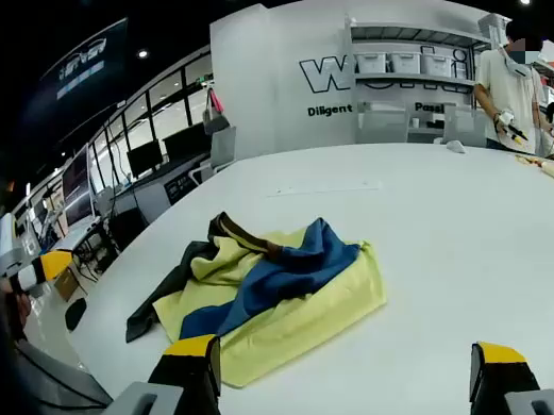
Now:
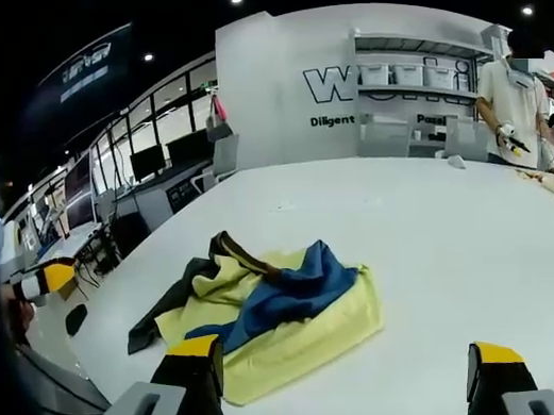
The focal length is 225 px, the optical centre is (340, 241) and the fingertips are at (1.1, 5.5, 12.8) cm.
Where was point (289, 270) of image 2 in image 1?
[289, 248]
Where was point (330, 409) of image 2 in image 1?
[333, 387]
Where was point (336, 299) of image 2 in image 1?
[338, 274]
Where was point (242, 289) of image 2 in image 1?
[242, 269]
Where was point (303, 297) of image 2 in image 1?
[304, 272]
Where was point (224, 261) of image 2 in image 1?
[223, 242]
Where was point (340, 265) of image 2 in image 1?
[341, 242]
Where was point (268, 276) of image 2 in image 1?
[268, 254]
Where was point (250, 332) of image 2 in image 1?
[250, 311]
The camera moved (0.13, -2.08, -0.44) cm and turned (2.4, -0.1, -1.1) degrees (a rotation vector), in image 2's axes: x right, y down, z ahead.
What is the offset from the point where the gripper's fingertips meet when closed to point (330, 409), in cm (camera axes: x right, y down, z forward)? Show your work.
Same point in image 1: (333, 387)
Lens distortion: too large to triangulate
Estimated depth ≈ 17.0 cm
Right of the camera ≈ -1.0 cm
Down from the camera ≈ 15.9 cm
Offset = (right, down, depth) − fingertips = (-1.0, 15.9, 17.0) − (1.1, 5.5, 12.8) = (-2.1, 10.4, 4.2) cm
Between the fingers? no
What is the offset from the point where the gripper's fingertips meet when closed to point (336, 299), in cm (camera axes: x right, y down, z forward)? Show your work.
Same point in image 1: (338, 274)
Lens distortion: too large to triangulate
Estimated depth ≈ 26.9 cm
Right of the camera ≈ -0.5 cm
Down from the camera ≈ 7.1 cm
Offset = (right, down, depth) − fingertips = (-0.5, 7.1, 26.9) − (1.1, 5.5, 12.8) = (-1.6, 1.6, 14.1) cm
Between the fingers? no
